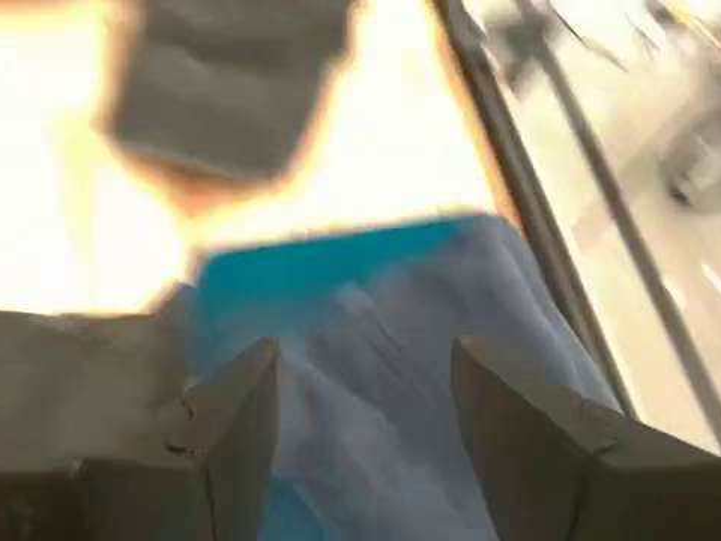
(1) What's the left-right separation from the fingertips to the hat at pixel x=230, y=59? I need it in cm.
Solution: Left by 7.8 cm
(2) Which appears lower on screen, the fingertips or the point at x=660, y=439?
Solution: The point at x=660, y=439
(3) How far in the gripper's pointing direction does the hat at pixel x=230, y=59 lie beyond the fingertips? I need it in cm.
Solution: 27.4 cm
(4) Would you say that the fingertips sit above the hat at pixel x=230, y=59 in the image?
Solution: No
